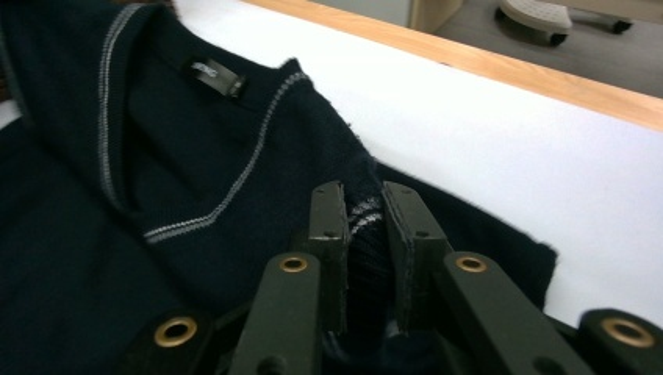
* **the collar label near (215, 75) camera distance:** 8.1 inches
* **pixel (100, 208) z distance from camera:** 10.3 inches
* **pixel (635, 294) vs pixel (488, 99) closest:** pixel (635, 294)
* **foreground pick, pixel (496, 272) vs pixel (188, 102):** pixel (496, 272)
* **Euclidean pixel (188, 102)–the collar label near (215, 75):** 1.3 inches
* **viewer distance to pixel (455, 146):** 12.1 inches
